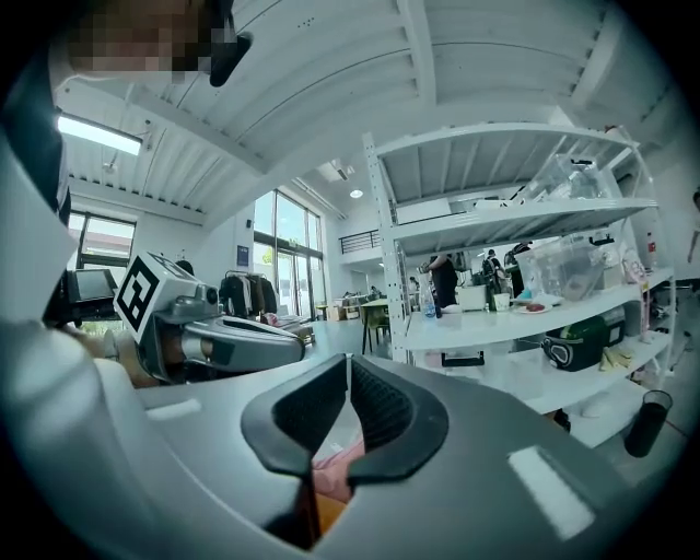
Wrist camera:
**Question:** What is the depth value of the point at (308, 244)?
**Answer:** 5.80 metres

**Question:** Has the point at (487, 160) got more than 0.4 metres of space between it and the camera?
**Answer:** yes

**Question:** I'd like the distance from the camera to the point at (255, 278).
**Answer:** 3.20 metres

